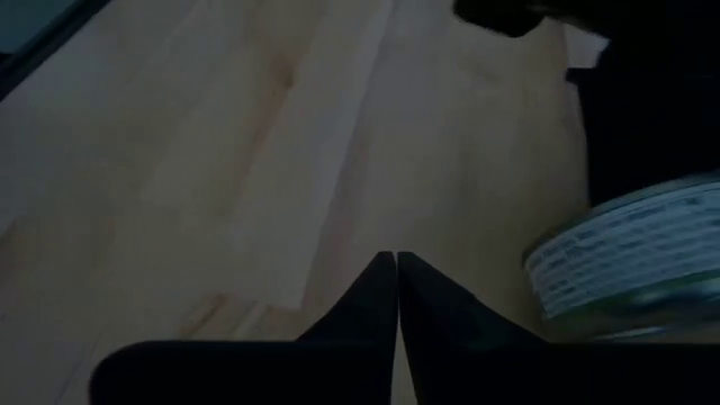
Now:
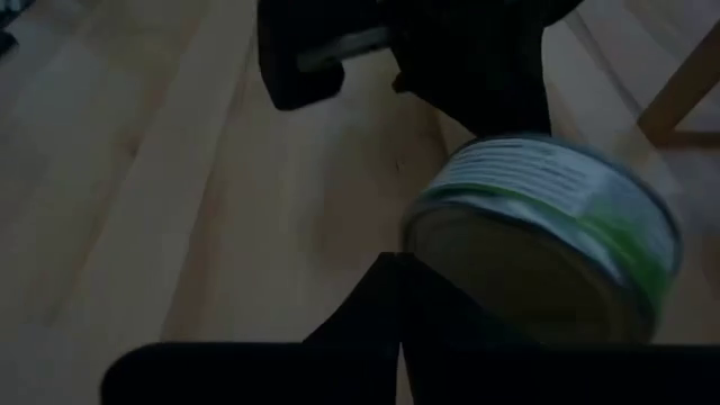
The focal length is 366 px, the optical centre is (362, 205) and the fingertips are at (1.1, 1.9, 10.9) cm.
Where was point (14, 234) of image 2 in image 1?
[189, 137]
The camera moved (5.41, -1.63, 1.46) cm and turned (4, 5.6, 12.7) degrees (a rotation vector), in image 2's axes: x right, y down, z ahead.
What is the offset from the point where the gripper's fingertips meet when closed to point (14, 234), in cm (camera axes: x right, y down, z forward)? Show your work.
In image 1: (189, 137)
Lens distortion: small
With the camera's turn undone = (189, 137) rotated by (-4, -5.6, -12.7) degrees = (136, 205)
Shift in x = 136 − 14 = 122 px
Pixels from centre = 136 − 362 = -226 px
Depth = (focal length × move right − pixels from centre × move ahead) / shift = (366 × 5.41 − (-226) × 1.46) / 122 = (1980.06 − (-329.96)) / 122 = 2310.02 / 122 = 18.9 cm
Right of the camera ≈ -18.3 cm
Down from the camera ≈ 1.5 cm
Offset = (right, down, depth) − fingertips = (-18.3, 1.5, 18.9) − (1.1, 1.9, 10.9) = (-19.4, -0.4, 8.0) cm
Between the fingers? no
